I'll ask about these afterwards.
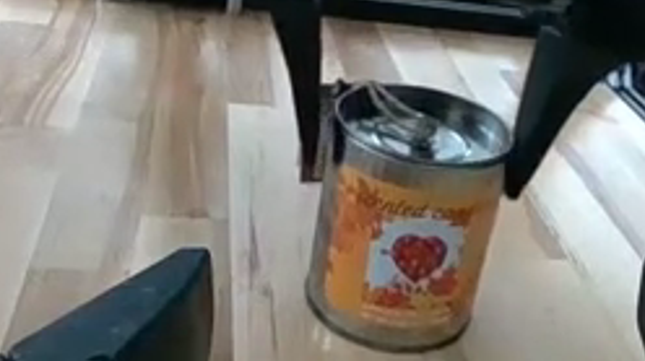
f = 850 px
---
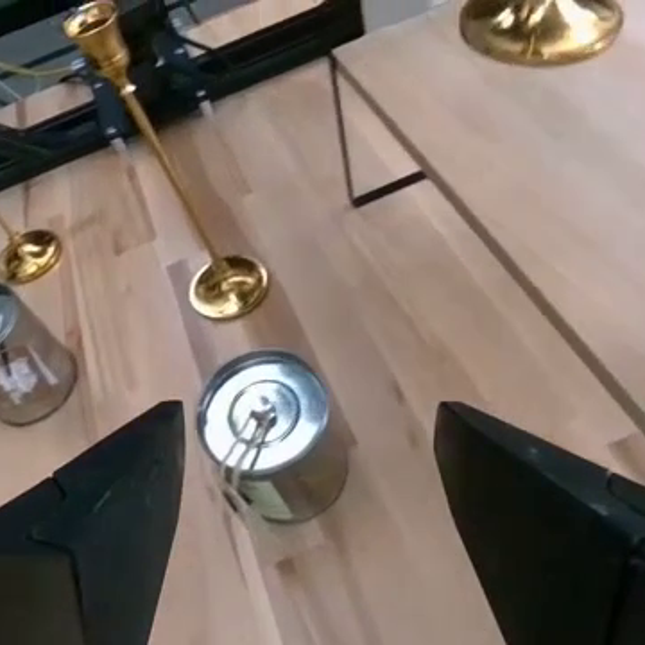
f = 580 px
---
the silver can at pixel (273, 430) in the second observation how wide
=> Around 69mm.
